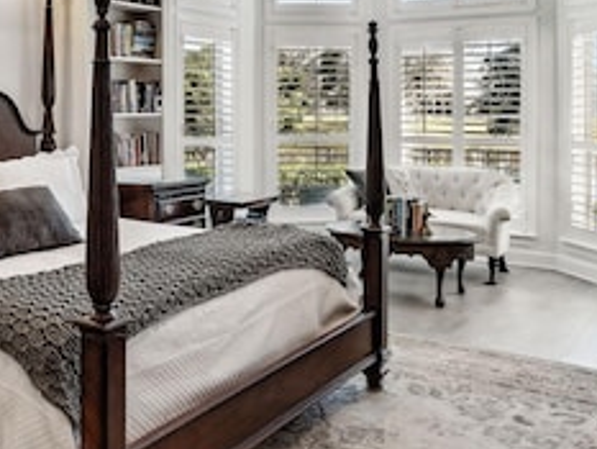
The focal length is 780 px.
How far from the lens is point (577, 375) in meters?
4.29

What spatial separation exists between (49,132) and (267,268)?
82.0 inches

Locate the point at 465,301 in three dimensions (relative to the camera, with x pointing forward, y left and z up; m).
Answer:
(5.77, -1.08, -0.49)

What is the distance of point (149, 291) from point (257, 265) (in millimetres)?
635

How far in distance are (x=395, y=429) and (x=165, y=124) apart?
289 cm

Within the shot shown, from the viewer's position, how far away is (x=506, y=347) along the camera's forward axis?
15.5 ft

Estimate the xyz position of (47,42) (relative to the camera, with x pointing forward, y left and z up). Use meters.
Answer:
(4.51, 1.53, 1.11)

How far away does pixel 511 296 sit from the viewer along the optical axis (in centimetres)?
596

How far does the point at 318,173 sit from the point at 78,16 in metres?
3.02

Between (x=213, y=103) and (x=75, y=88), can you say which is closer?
(x=75, y=88)

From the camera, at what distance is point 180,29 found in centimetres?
566

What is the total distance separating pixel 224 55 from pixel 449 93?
2044 millimetres

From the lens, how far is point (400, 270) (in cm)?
688

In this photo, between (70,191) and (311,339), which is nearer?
(311,339)

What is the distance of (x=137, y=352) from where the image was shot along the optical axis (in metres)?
2.39

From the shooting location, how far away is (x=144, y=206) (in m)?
4.97

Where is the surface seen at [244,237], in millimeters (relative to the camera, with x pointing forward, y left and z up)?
(3601, 260, -50)

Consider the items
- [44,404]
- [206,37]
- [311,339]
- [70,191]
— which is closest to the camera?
[44,404]

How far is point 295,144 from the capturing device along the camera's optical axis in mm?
7110

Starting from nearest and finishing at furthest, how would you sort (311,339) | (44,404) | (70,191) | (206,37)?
(44,404) < (311,339) < (70,191) < (206,37)

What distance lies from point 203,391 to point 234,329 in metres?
0.27

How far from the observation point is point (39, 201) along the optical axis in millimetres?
3482

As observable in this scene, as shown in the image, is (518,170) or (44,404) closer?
(44,404)
